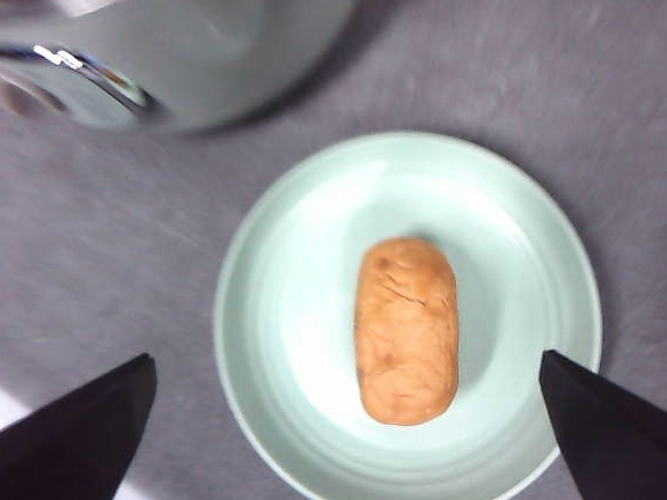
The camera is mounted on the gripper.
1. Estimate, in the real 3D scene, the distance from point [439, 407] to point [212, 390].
14.2 centimetres or so.
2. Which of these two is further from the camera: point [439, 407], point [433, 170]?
Point [433, 170] is deeper.
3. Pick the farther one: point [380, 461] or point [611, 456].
Point [380, 461] sits farther back.
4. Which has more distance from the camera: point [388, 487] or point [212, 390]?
My answer is point [212, 390].
